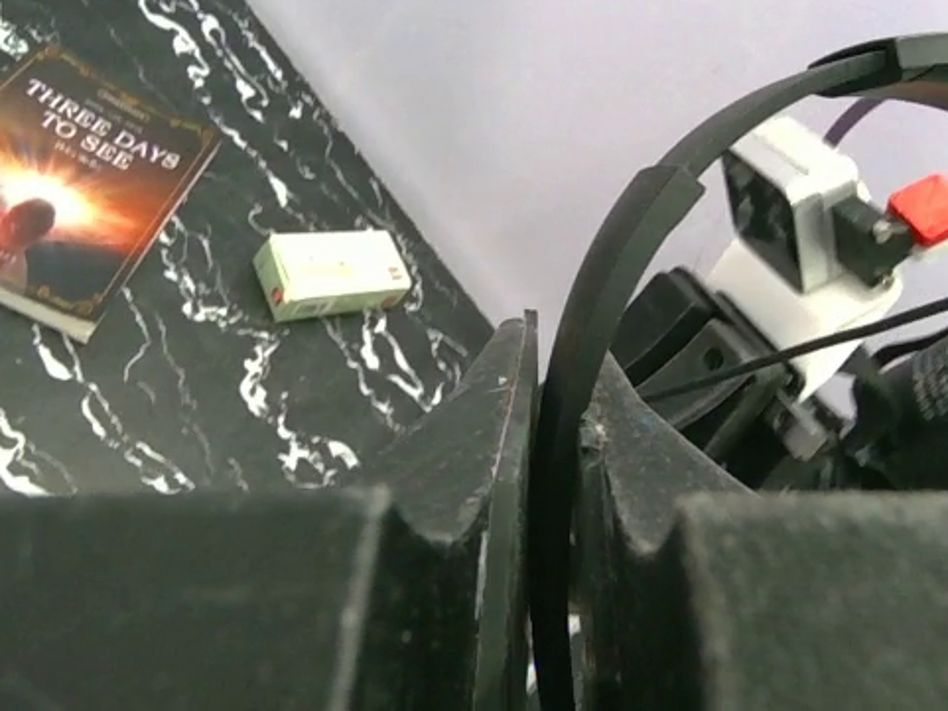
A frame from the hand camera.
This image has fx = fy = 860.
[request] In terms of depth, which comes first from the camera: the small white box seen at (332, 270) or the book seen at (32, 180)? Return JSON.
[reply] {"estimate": "book"}
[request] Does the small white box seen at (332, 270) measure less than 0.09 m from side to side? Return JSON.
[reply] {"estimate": true}
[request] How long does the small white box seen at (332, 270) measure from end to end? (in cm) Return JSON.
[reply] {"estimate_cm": 11.7}
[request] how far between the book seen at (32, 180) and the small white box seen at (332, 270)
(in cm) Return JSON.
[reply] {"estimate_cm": 20.7}
